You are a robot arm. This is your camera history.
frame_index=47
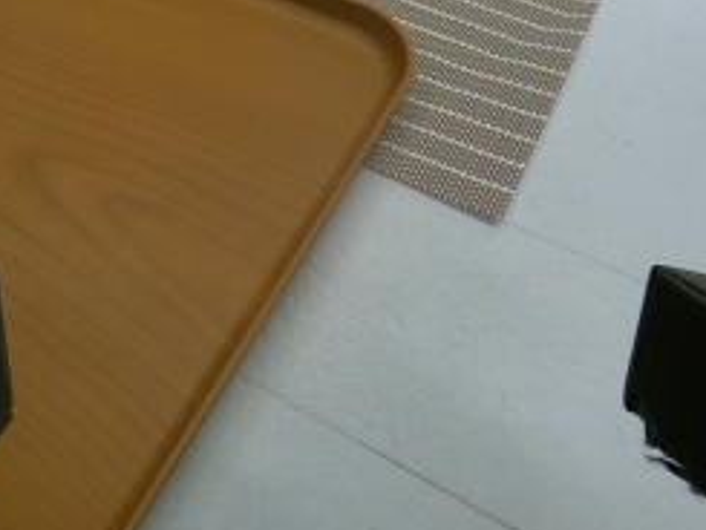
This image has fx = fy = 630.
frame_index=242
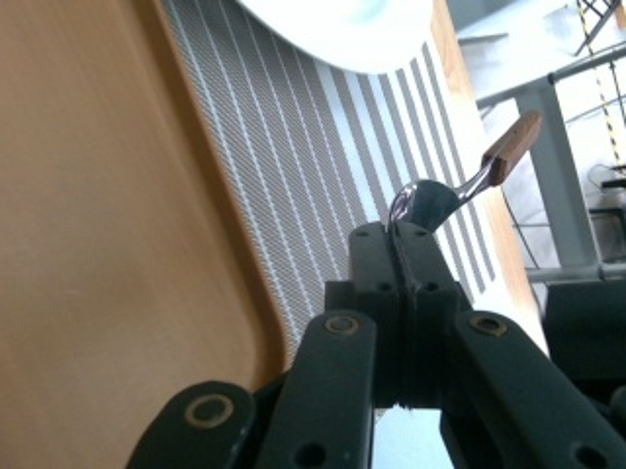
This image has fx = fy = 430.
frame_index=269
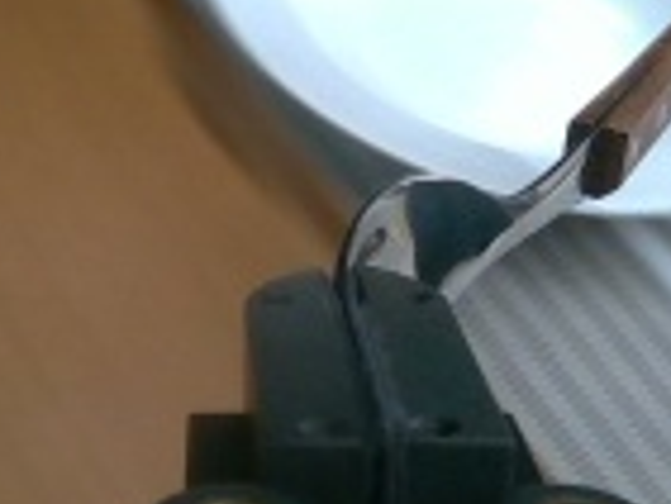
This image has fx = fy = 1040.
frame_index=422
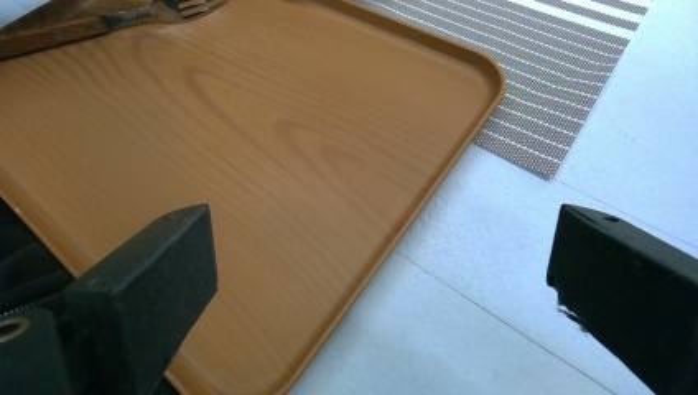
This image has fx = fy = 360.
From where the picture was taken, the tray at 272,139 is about 23.4 centimeters away.
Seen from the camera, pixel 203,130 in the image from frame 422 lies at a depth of 24.2 centimeters.
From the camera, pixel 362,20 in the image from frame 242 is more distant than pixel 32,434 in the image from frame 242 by 10.3 centimeters.
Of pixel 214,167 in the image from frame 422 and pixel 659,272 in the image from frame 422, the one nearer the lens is pixel 659,272 in the image from frame 422.
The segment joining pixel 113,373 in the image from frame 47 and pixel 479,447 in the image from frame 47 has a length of 10.9 centimeters.
